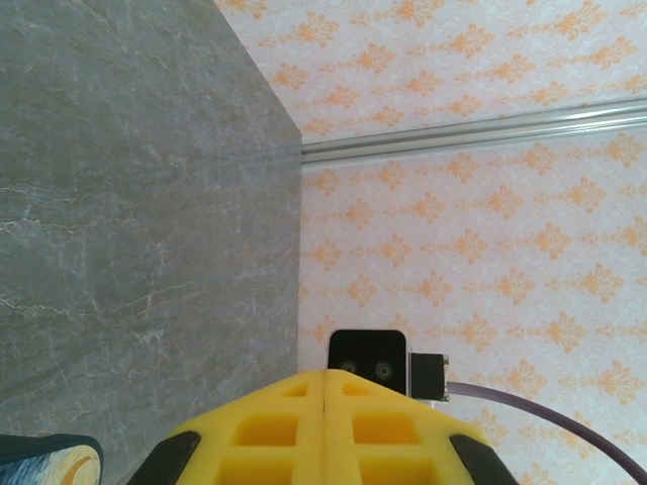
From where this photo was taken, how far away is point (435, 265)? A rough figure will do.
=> 26 in
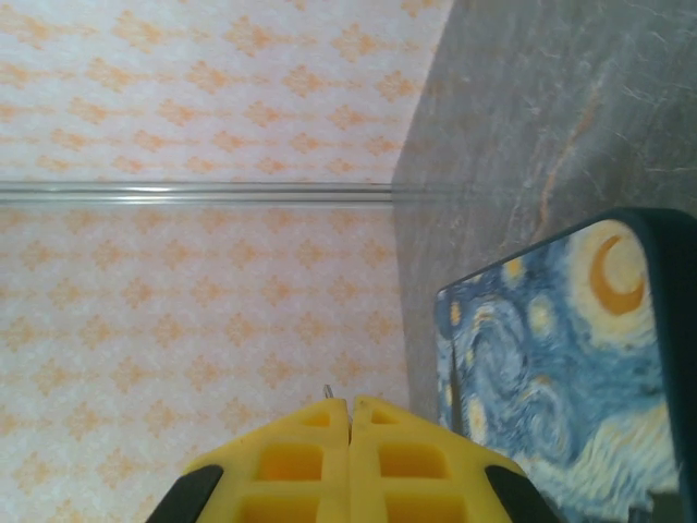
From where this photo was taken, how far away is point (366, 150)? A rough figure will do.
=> 28 in
